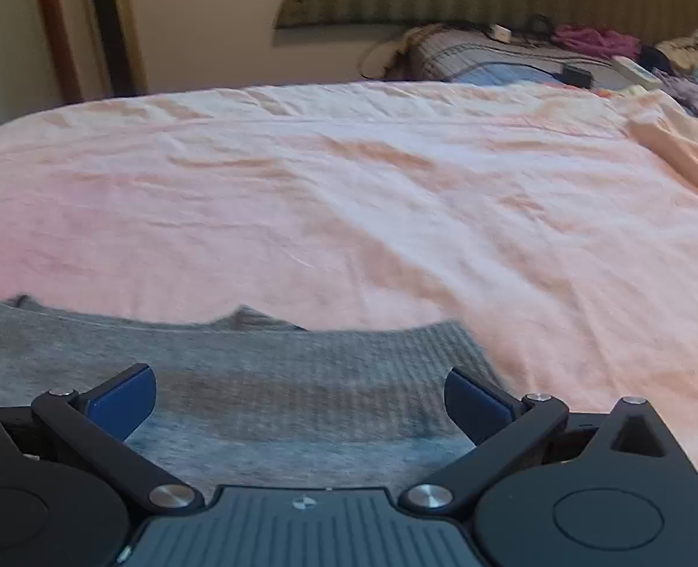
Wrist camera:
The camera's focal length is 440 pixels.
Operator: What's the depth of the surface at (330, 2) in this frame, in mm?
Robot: About 1074 mm.
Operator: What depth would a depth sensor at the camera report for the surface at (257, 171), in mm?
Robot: About 354 mm.
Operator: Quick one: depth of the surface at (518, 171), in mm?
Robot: About 339 mm.
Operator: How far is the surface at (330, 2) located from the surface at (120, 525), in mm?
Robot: About 1324 mm.
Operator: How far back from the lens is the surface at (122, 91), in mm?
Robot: About 1027 mm.
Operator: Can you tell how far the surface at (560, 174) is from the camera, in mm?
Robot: About 338 mm.
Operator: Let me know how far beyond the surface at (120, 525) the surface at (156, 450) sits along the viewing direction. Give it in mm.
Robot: About 118 mm.
